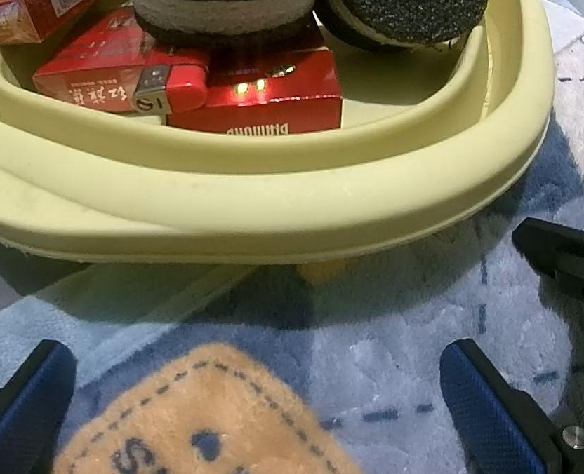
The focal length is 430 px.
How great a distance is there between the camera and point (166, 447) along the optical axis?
10.1cm

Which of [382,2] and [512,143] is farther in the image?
[382,2]

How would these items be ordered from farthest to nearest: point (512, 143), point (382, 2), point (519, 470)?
1. point (382, 2)
2. point (512, 143)
3. point (519, 470)

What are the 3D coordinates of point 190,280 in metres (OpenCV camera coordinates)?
(-0.031, 0.013, 0.128)

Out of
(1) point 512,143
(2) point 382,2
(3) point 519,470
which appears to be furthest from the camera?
(2) point 382,2

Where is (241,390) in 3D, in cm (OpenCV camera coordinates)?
(-1.3, 4.1, 11.1)

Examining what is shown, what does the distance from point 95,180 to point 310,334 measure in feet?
0.232

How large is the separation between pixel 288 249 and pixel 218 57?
0.253ft

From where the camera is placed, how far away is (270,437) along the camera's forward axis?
4.10 inches

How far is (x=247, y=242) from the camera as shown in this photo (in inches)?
3.52

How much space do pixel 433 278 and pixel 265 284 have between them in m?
0.052

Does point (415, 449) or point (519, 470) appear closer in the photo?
point (519, 470)

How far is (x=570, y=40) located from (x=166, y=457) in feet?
0.937

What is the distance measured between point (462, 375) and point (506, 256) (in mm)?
48

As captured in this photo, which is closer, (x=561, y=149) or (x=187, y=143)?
(x=187, y=143)

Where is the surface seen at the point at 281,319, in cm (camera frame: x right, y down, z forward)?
(-0.3, 2.4, 12.3)

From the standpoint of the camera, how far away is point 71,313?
0.393 ft

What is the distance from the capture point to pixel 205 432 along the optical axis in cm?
10.4

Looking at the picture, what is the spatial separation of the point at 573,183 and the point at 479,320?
78mm

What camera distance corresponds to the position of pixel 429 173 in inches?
3.61

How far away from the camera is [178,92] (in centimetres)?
11.7

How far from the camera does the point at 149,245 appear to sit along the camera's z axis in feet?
0.293

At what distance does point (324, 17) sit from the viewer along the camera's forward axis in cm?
15.5
